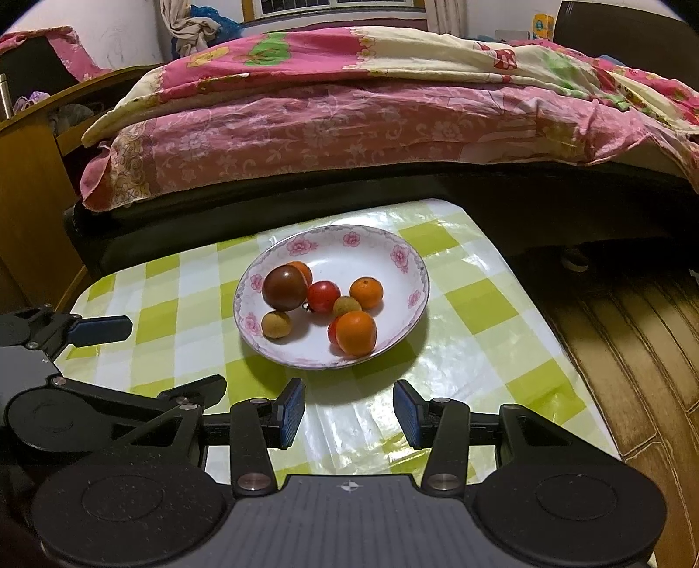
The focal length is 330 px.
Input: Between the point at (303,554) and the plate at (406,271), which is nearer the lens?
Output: The point at (303,554).
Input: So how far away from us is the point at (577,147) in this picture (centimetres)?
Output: Maybe 36.1 cm.
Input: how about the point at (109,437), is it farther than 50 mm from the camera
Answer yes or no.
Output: yes
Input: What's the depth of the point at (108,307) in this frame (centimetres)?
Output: It's 33.7 cm away.
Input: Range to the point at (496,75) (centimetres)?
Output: I'd estimate 34.4 cm.
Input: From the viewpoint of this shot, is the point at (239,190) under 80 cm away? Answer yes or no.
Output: yes
